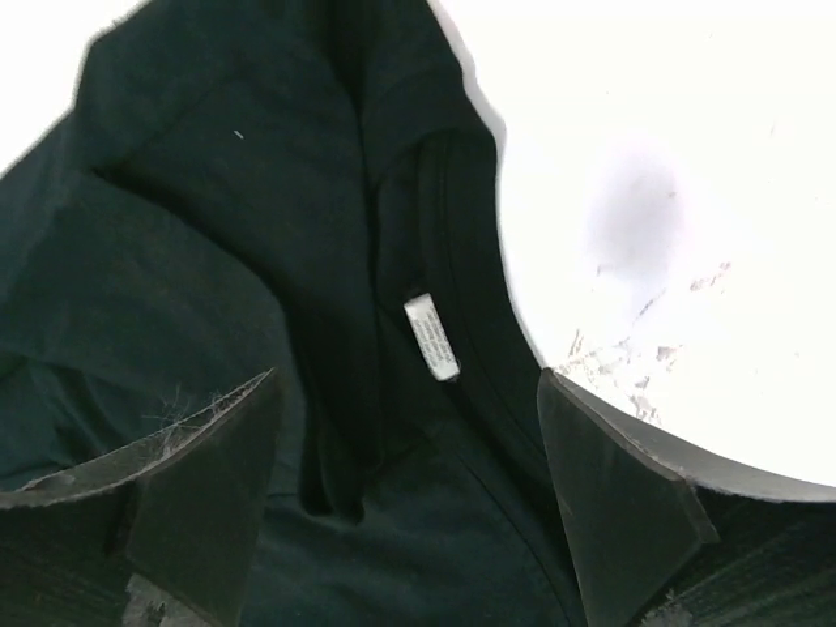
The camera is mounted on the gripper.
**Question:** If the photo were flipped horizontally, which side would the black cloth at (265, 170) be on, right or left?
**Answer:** Right

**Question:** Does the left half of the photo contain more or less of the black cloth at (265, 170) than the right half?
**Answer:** More

